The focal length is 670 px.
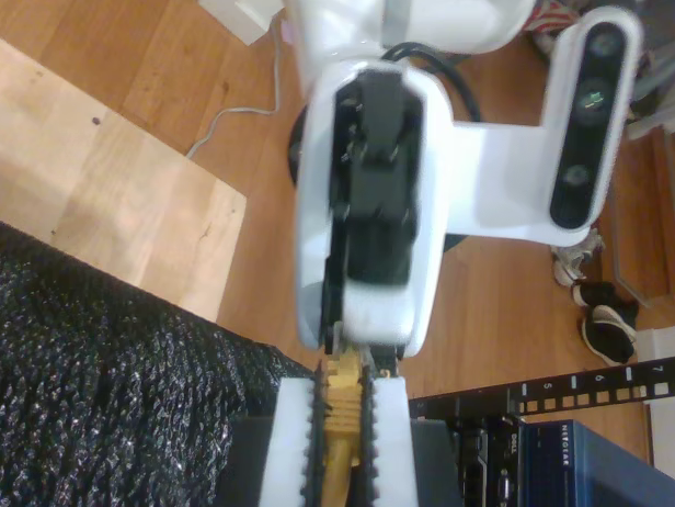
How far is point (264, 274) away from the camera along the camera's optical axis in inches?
71.55

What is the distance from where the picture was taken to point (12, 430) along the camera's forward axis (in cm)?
43.7

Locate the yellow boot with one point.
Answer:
[340, 427]

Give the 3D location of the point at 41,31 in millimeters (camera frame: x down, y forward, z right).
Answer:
(-516, 1569, -688)

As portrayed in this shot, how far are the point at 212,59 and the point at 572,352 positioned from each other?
1.842 meters

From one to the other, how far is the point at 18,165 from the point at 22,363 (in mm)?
214

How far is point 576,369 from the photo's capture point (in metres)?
2.747

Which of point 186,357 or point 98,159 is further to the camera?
point 98,159

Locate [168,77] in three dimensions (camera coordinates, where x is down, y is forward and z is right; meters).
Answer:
(-0.470, 1.796, -0.452)

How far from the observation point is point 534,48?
3.268m

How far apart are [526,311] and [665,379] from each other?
7.059 ft

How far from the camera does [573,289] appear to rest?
2.833 metres

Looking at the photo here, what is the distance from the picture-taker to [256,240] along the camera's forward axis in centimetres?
182.8

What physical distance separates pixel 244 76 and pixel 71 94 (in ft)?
4.646

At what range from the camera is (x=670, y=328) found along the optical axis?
3.015 metres

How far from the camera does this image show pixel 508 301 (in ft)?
8.209

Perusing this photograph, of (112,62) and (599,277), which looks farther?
(599,277)

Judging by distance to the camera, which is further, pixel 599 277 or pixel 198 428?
pixel 599 277
